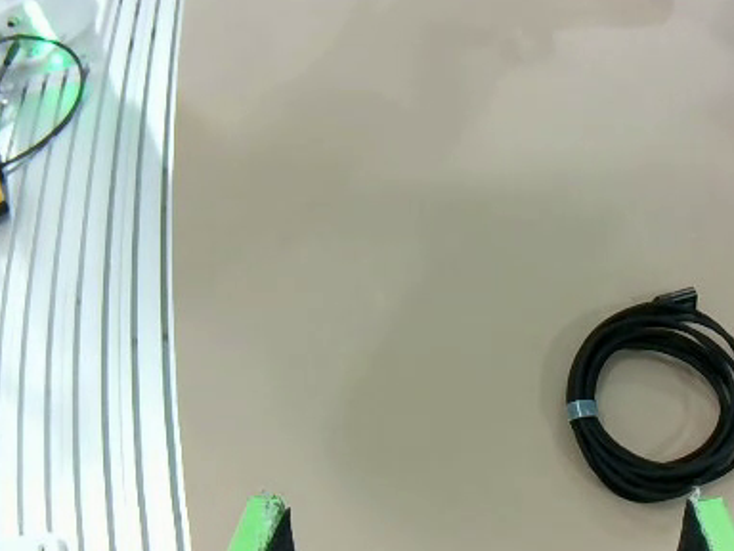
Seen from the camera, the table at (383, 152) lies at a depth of 53.0 centimetres.
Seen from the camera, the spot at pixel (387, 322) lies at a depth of 45.0 centimetres.
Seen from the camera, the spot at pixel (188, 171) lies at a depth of 52.8 centimetres.
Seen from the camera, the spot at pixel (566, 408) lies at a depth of 39.5 centimetres.
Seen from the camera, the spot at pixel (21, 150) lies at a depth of 76.4 centimetres.
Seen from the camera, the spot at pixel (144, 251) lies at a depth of 67.1 centimetres.
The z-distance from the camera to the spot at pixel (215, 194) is 51.4 centimetres.
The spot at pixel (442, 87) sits 56.9 centimetres from the camera.
